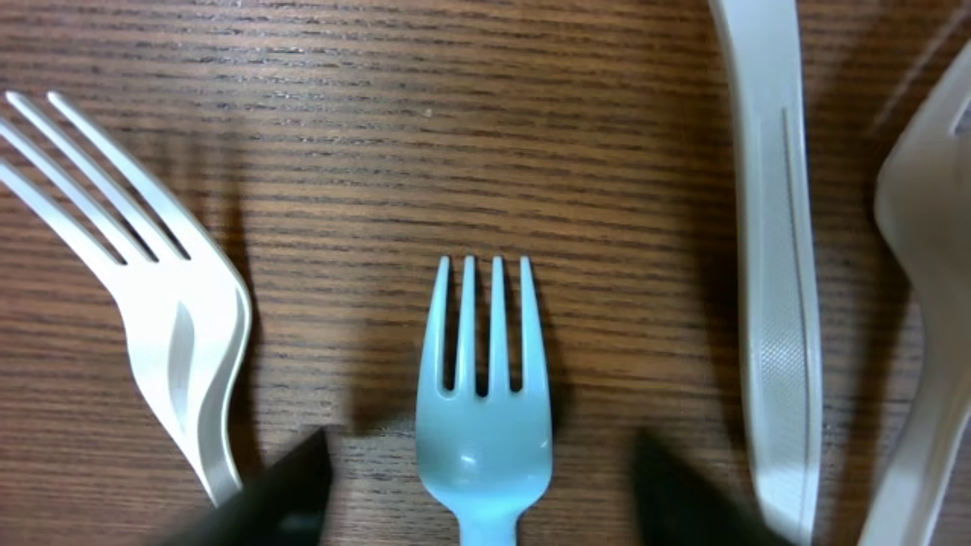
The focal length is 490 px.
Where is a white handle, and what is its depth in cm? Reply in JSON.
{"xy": [756, 23], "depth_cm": 6.8}
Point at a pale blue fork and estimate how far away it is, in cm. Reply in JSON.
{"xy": [483, 434], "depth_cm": 9.1}
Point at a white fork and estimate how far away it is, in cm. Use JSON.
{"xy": [179, 294], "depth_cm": 9.0}
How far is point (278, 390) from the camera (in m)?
0.102
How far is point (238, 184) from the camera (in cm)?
8.9
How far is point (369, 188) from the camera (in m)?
0.088
